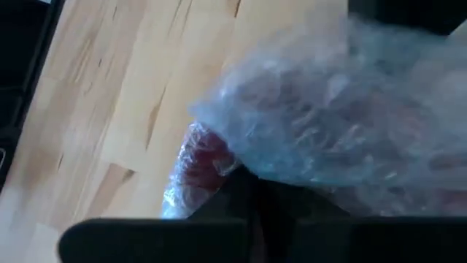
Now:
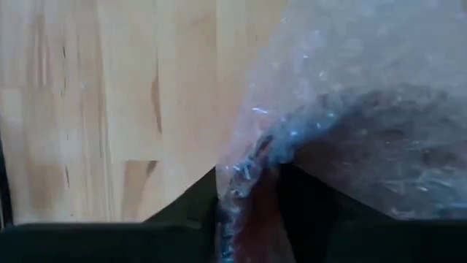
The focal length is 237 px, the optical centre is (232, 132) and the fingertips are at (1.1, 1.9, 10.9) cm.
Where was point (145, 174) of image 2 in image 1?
[121, 180]
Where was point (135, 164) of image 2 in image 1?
[116, 168]
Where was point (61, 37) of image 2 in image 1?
[102, 51]
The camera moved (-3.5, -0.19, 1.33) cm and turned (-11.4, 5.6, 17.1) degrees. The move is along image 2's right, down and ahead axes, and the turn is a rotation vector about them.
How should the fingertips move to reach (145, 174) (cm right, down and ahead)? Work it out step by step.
In image 1: (121, 180)
Lens distortion: small
Without the rotation = (121, 180) rotated by (11.4, -5.6, -17.1) degrees = (109, 168)
Parallax in x = 109 - 145 = -36 px
Pixels from centre = 109 - 232 = -123 px
Depth = (focal length · move right - pixels from centre · move ahead) / parallax = (237 · (-3.5) - (-123) · 1.33) / (-36) = (-829.5 - (-163.59)) / (-36) = -665.91 / (-36) = 18.5 cm
Right of the camera = (x - centre x) · depth / focal length = (145 - 232) · 18.5 / 237 = -6.8 cm
Down from the camera = (y - centre y) · depth / focal length = (174 - 132) · 18.5 / 237 = 3.3 cm
Offset = (right, down, depth) - fingertips = (-6.8, 3.3, 18.5) - (1.1, 1.9, 10.9) = (-7.9, 1.4, 7.6) cm
Would closing now pinch that exact spot? no
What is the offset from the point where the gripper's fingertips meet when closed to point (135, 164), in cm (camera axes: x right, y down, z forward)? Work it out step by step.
In image 1: (116, 168)
Lens distortion: small
Without the rotation = (116, 168) rotated by (11.4, -5.6, -17.1) degrees = (99, 159)
Parallax in x = 99 - 135 = -36 px
Pixels from centre = 99 - 232 = -133 px
Depth = (focal length · move right - pixels from centre · move ahead) / parallax = (237 · (-3.5) - (-133) · 1.33) / (-36) = (-829.5 - (-176.89)) / (-36) = -652.61 / (-36) = 18.1 cm
Right of the camera = (x - centre x) · depth / focal length = (135 - 232) · 18.1 / 237 = -7.4 cm
Down from the camera = (y - centre y) · depth / focal length = (164 - 132) · 18.1 / 237 = 2.4 cm
Offset = (right, down, depth) - fingertips = (-7.4, 2.4, 18.1) - (1.1, 1.9, 10.9) = (-8.5, 0.5, 7.2) cm
Would closing now pinch that exact spot? no
